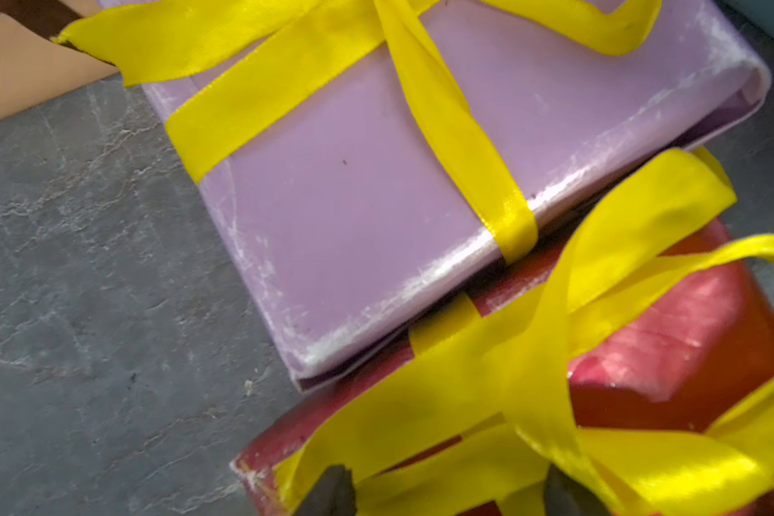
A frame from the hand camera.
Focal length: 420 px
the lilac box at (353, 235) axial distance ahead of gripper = 3.3 centimetres
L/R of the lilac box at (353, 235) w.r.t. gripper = left
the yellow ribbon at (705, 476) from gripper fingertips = 5.5 centimetres
